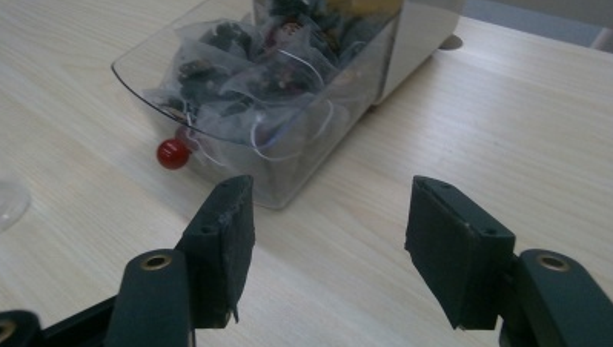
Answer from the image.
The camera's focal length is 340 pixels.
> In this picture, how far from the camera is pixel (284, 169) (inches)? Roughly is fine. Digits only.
7
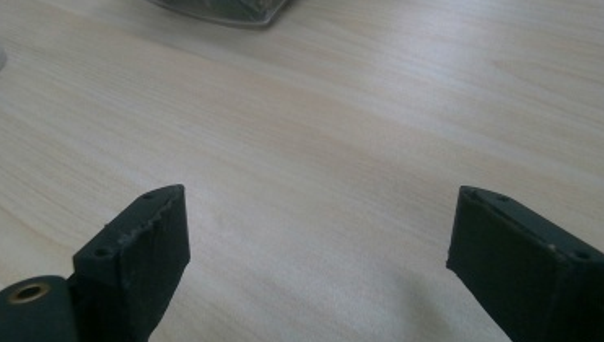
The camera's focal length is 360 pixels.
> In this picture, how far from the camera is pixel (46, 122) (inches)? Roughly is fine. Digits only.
7
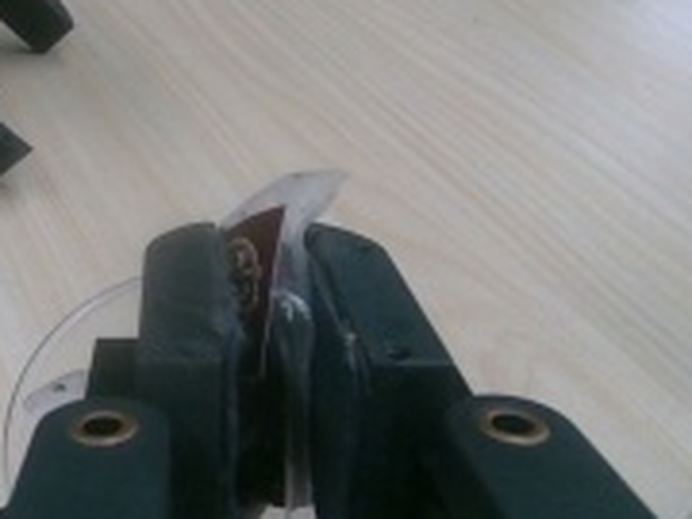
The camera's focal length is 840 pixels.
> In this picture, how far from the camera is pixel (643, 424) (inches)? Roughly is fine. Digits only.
10
